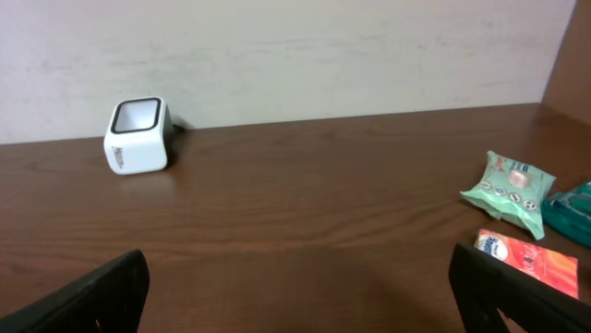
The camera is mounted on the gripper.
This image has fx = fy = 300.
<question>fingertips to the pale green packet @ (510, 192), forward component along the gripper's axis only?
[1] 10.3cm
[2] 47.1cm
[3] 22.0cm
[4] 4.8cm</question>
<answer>3</answer>
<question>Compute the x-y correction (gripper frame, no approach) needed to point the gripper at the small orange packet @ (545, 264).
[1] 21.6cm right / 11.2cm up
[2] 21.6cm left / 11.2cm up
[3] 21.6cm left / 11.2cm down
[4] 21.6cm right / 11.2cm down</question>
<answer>4</answer>
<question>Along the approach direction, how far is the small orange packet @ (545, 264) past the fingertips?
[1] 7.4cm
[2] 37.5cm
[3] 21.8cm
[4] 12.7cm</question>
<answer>4</answer>
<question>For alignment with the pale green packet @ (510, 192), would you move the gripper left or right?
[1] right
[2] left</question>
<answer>1</answer>
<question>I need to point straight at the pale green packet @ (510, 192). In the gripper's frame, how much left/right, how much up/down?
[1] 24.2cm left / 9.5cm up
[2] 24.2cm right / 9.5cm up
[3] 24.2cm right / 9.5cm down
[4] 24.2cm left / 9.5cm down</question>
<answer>3</answer>
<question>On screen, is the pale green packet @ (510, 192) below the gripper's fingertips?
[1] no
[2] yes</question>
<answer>1</answer>
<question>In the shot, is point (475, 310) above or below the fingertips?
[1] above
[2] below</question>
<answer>2</answer>
